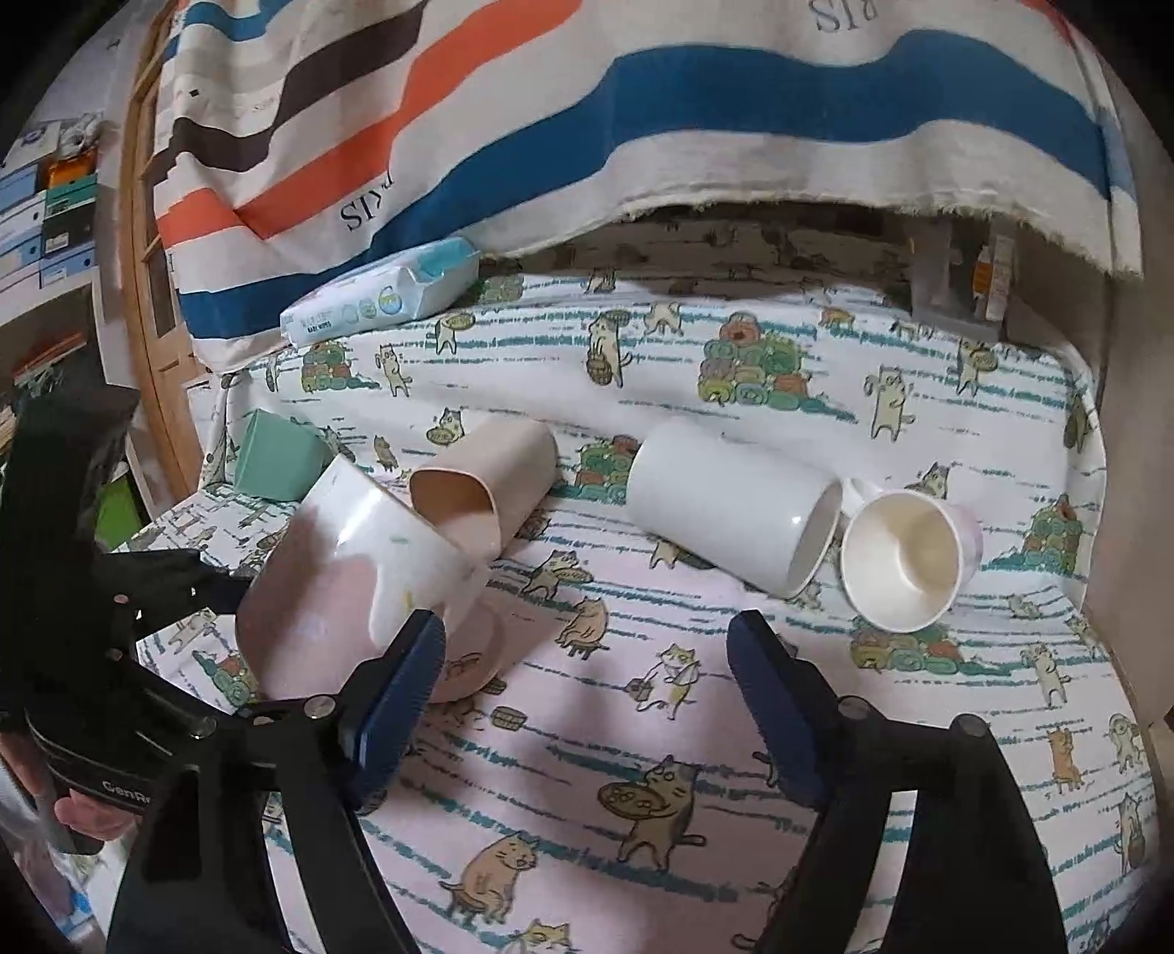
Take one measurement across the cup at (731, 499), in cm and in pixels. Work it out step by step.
Actual size ≈ 7.1 cm
Endpoints: (708, 560), (753, 446)
Size in pixels = sqrt((753 - 708)^2 + (560 - 446)^2) = 123 px
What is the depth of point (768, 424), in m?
0.29
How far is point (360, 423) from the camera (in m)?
0.41
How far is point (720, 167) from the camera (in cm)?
20.2
